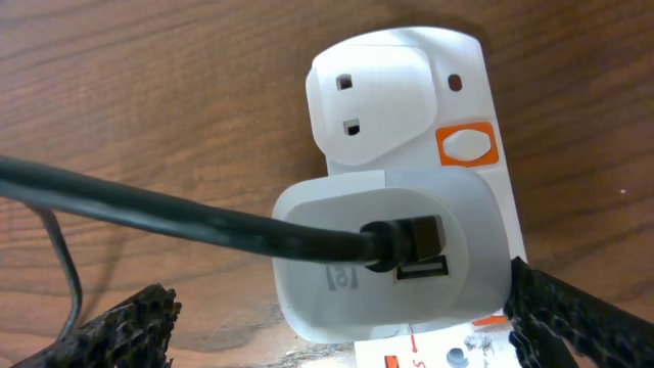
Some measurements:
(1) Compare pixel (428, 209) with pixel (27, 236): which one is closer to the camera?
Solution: pixel (428, 209)
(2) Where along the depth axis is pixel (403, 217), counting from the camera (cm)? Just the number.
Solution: 8.9
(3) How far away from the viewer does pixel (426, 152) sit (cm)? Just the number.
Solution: 12.2
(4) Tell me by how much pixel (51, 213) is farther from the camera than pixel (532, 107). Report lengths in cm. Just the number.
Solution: 6.9
